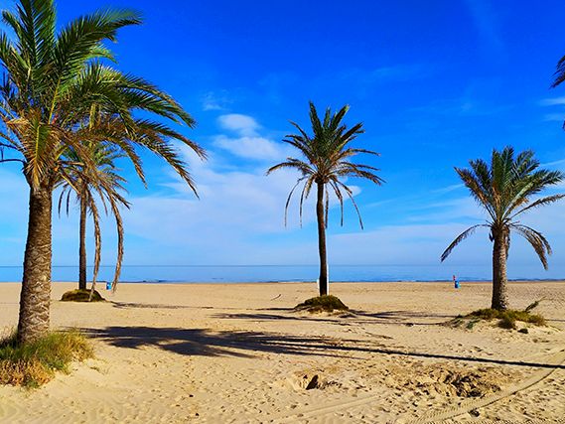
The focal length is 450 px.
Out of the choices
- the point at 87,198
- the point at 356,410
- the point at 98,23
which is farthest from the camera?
the point at 87,198

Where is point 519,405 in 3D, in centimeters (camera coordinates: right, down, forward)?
(379, 310, 723)

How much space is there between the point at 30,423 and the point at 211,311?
15.6 meters

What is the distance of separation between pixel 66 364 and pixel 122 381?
107 cm

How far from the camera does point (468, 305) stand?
25.9 metres

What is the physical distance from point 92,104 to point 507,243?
16.3m

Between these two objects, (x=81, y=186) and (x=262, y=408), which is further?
(x=81, y=186)

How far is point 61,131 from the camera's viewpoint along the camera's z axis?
26.7 feet

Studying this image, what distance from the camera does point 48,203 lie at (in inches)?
347

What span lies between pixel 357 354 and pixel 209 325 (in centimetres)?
698

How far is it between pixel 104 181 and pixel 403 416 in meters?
7.12

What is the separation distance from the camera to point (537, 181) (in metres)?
17.8

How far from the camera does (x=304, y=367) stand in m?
9.89

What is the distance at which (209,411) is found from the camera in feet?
23.2

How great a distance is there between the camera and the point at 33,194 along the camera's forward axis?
866cm

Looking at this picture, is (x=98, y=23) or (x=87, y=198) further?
(x=87, y=198)

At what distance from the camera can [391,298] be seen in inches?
1214

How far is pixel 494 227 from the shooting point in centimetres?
1815

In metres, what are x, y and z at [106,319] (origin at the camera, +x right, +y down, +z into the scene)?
(-6.79, 4.15, 17.46)

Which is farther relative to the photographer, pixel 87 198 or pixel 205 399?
pixel 87 198

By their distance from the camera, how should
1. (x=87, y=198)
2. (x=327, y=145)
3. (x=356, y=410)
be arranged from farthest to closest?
(x=327, y=145) > (x=87, y=198) > (x=356, y=410)

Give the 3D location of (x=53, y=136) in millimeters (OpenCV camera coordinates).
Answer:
(-4123, -1355, 8121)

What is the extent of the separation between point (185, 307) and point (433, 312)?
41.1 ft
